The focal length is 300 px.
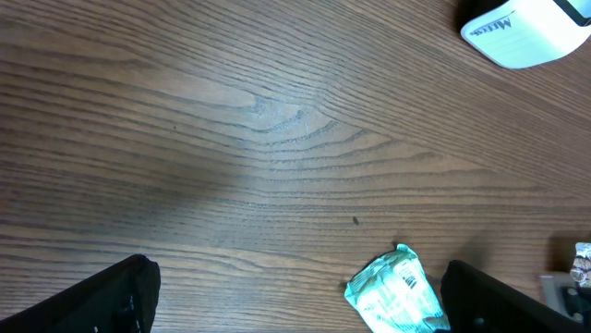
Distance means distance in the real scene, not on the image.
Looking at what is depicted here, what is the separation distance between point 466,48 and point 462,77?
27 mm

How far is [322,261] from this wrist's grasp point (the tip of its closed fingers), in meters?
0.19

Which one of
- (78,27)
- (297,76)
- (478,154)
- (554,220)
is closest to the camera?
(78,27)

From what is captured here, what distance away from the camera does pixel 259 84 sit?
8.96 inches

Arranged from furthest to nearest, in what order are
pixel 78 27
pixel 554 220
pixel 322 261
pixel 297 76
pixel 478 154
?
1. pixel 554 220
2. pixel 478 154
3. pixel 322 261
4. pixel 297 76
5. pixel 78 27

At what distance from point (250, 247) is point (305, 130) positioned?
106 mm

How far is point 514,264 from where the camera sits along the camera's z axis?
1.232 ft

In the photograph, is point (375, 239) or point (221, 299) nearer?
point (221, 299)

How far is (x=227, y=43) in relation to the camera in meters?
0.21

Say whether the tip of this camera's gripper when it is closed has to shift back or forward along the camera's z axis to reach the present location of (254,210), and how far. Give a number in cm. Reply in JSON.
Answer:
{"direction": "forward", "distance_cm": 14.9}

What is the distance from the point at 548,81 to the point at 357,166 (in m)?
0.26

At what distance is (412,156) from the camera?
0.951ft

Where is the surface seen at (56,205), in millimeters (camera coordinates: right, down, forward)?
(-159, 25, 196)

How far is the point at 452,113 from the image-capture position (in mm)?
298

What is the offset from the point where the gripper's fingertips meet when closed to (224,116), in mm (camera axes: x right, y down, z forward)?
(-52, -72, 128)

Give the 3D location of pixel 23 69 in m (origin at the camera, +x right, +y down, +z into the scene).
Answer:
(-0.164, -0.059, 0.178)

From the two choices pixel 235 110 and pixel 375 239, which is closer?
pixel 235 110

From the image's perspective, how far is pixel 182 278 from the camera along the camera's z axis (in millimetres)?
233

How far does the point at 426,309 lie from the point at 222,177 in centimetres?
23.2

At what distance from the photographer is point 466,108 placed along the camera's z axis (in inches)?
11.92

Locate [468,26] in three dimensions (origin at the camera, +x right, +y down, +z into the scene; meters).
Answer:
(0.152, -0.125, 0.263)

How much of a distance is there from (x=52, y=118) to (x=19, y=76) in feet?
0.09

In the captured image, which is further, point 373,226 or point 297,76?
point 373,226

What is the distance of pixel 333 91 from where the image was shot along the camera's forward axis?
250 millimetres

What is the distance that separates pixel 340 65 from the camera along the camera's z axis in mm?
247

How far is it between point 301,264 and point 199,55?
7.46 inches

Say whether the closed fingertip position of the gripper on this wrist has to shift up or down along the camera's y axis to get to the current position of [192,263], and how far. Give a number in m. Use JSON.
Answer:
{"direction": "down", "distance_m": 0.041}
